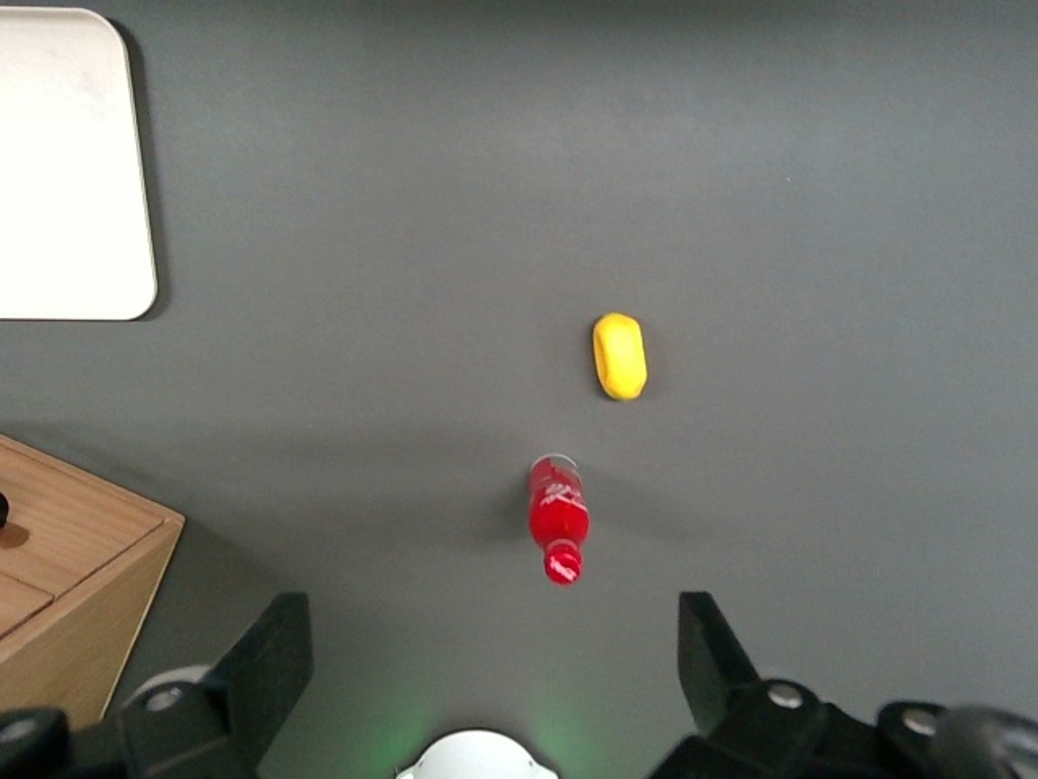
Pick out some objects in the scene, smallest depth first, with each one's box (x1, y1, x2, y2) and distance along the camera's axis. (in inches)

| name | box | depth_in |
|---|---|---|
| red bottle | [529, 454, 590, 586] | 20.2 |
| wooden box | [0, 437, 183, 727] | 21.0 |
| yellow object | [594, 313, 647, 401] | 22.5 |
| white tray | [0, 8, 156, 320] | 23.0 |

